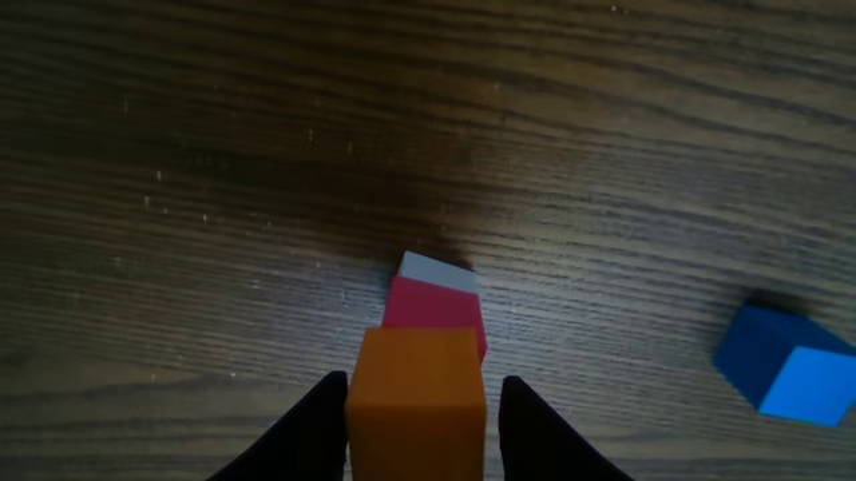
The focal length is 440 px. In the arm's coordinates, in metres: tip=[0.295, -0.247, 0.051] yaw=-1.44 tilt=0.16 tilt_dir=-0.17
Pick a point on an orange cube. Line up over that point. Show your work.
Orange cube: pixel (415, 408)
Where the gripper would land: (419, 401)
Offset right in the image ≈ -0.001 m
Offset up in the image ≈ 0.011 m
Image right, in the arm's axes = (cos(yaw), sin(yaw)) = (cos(-1.44), sin(-1.44)) = (0.130, -0.991)
Image up, in the arm's axes = (-sin(yaw), cos(yaw)) = (0.991, 0.130)
Move = offset right × image right + offset up × image up = -0.001 × (0.130, -0.991) + 0.011 × (0.991, 0.130) = (0.011, 0.002) m
New position = tip + move = (0.295, -0.247) + (0.011, 0.002) = (0.306, -0.245) m
Distance to move = √(0.011² + 0.002²) = 0.011 m
Lined up before moving (within 0.02 m)? 0.011 < 0.02, so yes
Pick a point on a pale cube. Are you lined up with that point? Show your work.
Pale cube: pixel (439, 271)
Where the gripper would land: (419, 401)
Offset right in the image ≈ 0.005 m
Offset up in the image ≈ 0.009 m
Image right, in the arm's axes = (cos(yaw), sin(yaw)) = (cos(-1.44), sin(-1.44)) = (0.130, -0.991)
Image up, in the arm's axes = (-sin(yaw), cos(yaw)) = (0.991, 0.130)
Move = offset right × image right + offset up × image up = 0.005 × (0.130, -0.991) + 0.009 × (0.991, 0.130) = (0.010, -0.004) m
New position = tip + move = (0.295, -0.247) + (0.010, -0.004) = (0.305, -0.251) m
Distance to move = √(0.010² + (-0.004)²) = 0.011 m
Lined up (within 0.02 m)? 0.011 < 0.02, so yes
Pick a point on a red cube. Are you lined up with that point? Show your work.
Red cube: pixel (434, 307)
Where the gripper would land: (419, 401)
Offset right in the image ≈ 0.003 m
Offset up in the image ≈ 0.010 m
Image right, in the arm's axes = (cos(yaw), sin(yaw)) = (cos(-1.44), sin(-1.44)) = (0.130, -0.991)
Image up, in the arm's axes = (-sin(yaw), cos(yaw)) = (0.991, 0.130)
Move = offset right × image right + offset up × image up = 0.003 × (0.130, -0.991) + 0.010 × (0.991, 0.130) = (0.010, -0.002) m
New position = tip + move = (0.295, -0.247) + (0.010, -0.002) = (0.305, -0.249) m
Distance to move = √(0.010² + (-0.002)²) = 0.010 m
Lined up (within 0.02 m)? 0.010 < 0.02, so yes
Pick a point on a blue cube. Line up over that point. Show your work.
Blue cube: pixel (787, 364)
Where the gripper would land: (419, 401)
Offset right in the image ≈ 0.112 m
Offset up in the image ≈ -0.015 m (measured parallel to the ground, though from here the point appears above the landing spot)
Image right, in the arm's axes = (cos(yaw), sin(yaw)) = (cos(-1.44), sin(-1.44)) = (0.130, -0.991)
Image up, in the arm's axes = (-sin(yaw), cos(yaw)) = (0.991, 0.130)
Move = offset right × image right + offset up × image up = 0.112 × (0.130, -0.991) + (-0.015) × (0.991, 0.130) = (0.000, -0.113) m
New position = tip + move = (0.295, -0.247) + (0.000, -0.113) = (0.295, -0.360) m
Distance to move = √(0.000² + (-0.113)²) = 0.113 m
Lined up before moving (within 0.02 m)? 0.113 ≥ 0.02, so no
